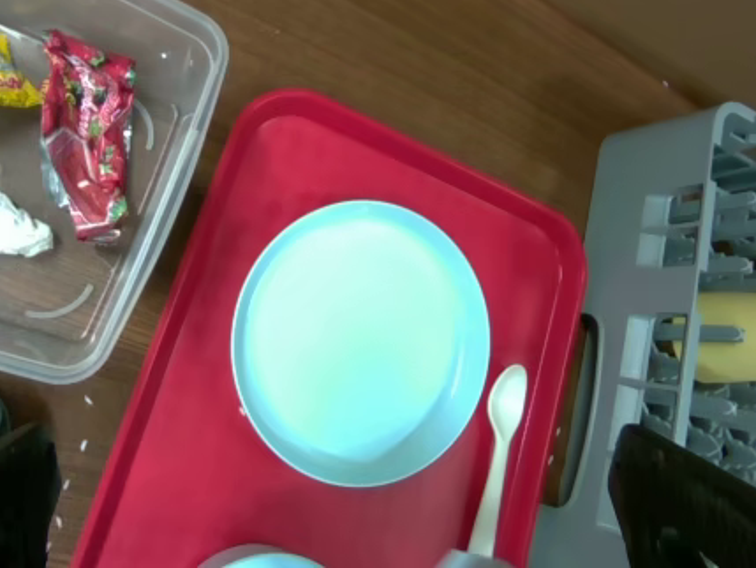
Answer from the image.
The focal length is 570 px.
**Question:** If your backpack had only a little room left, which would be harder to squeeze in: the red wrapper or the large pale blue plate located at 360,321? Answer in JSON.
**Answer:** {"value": "the large pale blue plate"}

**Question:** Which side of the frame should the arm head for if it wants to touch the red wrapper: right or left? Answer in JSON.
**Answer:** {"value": "left"}

